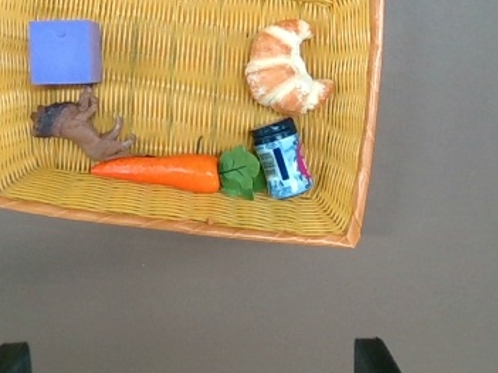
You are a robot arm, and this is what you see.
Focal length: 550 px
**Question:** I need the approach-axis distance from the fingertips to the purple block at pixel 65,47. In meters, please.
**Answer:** 0.393 m

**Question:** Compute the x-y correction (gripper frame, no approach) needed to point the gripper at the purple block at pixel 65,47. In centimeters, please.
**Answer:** left 14.9 cm and up 11.5 cm

